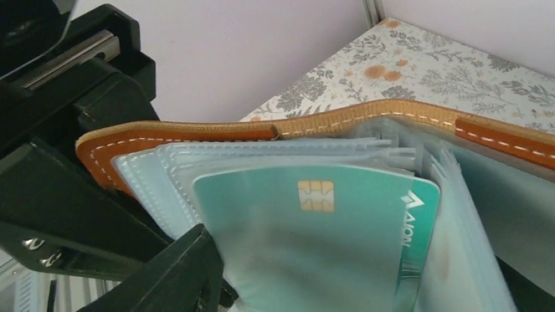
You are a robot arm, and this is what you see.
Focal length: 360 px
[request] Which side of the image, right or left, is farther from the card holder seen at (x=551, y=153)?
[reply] left
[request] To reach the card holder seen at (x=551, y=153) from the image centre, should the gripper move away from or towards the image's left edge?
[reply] away from
